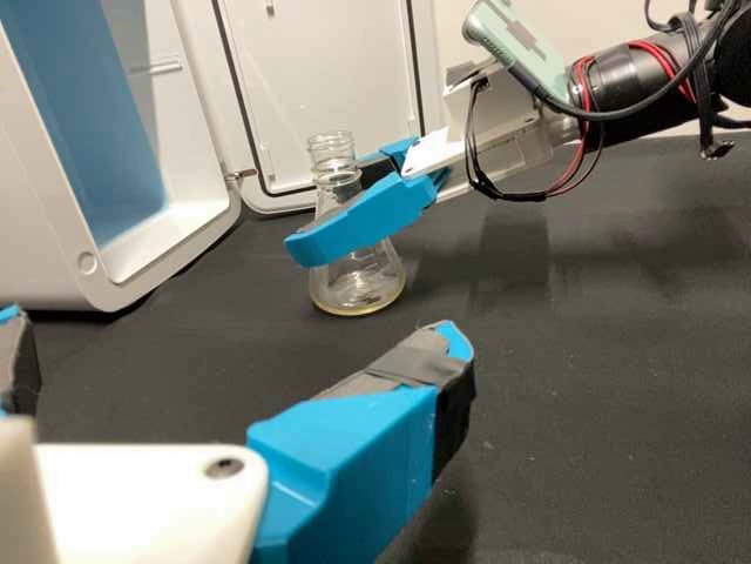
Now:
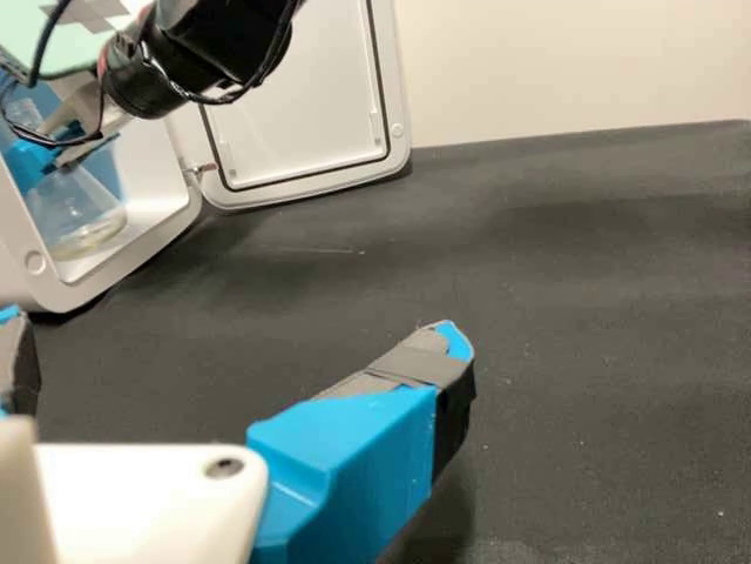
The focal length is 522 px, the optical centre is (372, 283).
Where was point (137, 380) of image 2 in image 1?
[181, 378]
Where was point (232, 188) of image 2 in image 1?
[271, 193]
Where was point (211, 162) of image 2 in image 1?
[252, 168]
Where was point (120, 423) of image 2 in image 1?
[165, 420]
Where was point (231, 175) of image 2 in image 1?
[270, 180]
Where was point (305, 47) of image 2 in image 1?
[345, 55]
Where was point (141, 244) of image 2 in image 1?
[184, 247]
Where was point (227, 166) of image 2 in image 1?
[266, 171]
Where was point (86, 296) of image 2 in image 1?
[133, 296]
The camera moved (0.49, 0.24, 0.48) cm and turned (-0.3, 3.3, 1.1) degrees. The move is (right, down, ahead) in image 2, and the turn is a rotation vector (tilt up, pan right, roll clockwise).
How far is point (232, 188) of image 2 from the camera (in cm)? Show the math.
In image 1: (271, 193)
Lens distortion: small
Without the rotation = (271, 193) rotated by (0.3, -3.3, -1.1) degrees = (238, 191)
Parallax in x = 238 - 232 = 6 px, too small to triangulate
Depth ≈ 64.0 cm
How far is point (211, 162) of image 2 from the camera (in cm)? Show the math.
In image 1: (252, 168)
Lens distortion: small
Without the rotation = (252, 168) rotated by (0.3, -3.3, -1.1) degrees = (217, 166)
Parallax in x = 217 - 211 = 6 px, too small to triangulate
Depth ≈ 62.4 cm
